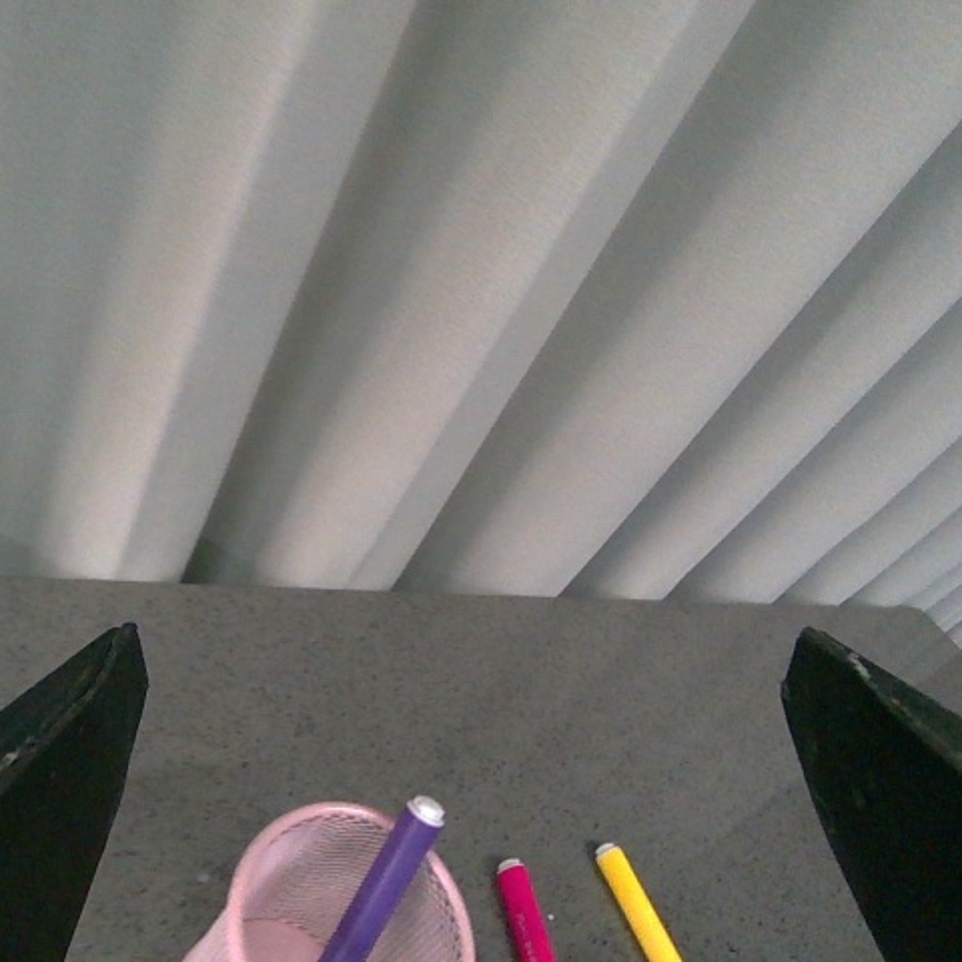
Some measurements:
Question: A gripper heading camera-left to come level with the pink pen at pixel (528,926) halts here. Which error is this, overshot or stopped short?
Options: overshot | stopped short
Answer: overshot

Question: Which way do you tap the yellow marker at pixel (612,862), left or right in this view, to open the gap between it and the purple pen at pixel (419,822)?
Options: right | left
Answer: right

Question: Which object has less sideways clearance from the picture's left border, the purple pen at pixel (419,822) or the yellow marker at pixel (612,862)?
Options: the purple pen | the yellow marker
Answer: the purple pen

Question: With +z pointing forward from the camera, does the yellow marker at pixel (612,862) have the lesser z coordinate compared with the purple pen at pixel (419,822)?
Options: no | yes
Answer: no

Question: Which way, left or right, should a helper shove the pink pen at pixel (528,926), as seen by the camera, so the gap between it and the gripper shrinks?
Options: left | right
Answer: left

